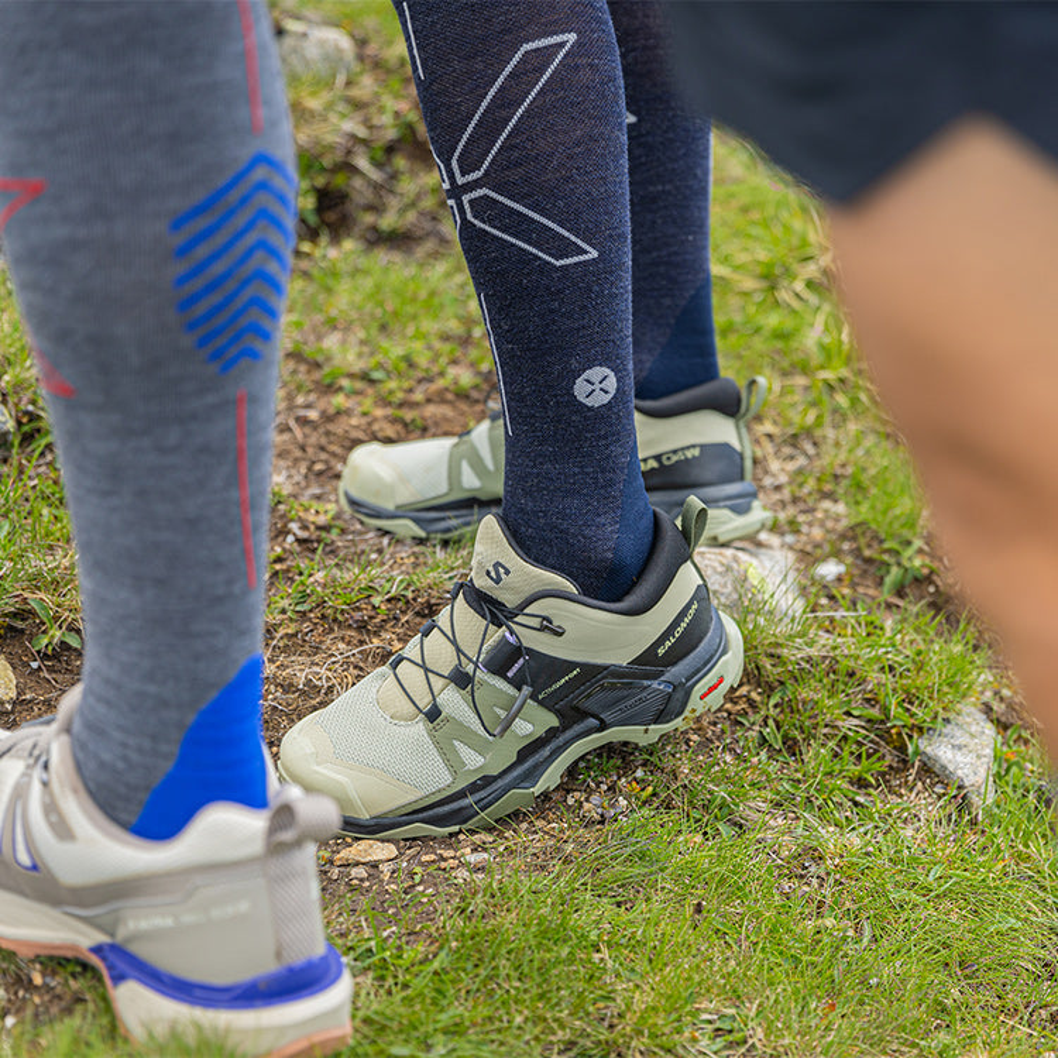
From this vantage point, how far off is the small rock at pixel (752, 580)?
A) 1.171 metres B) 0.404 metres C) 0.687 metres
A
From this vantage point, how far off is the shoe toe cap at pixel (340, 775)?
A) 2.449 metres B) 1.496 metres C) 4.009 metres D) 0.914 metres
D
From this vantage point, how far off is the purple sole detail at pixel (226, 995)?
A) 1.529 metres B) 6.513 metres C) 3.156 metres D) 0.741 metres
D
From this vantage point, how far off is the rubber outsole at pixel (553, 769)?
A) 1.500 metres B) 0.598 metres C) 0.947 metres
C
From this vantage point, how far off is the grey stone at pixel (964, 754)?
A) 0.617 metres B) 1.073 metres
B
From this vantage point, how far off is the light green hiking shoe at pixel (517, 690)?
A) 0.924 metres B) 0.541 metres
A
